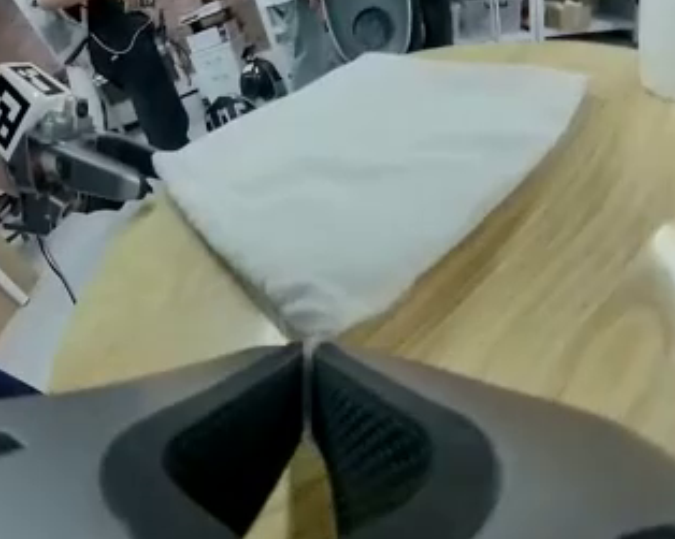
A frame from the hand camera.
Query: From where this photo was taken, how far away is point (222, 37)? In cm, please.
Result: 207.4
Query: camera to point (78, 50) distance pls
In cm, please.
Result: 84.1
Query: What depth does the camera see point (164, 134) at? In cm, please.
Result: 125.0
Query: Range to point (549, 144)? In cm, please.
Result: 19.1
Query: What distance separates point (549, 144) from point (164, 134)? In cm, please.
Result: 150.2
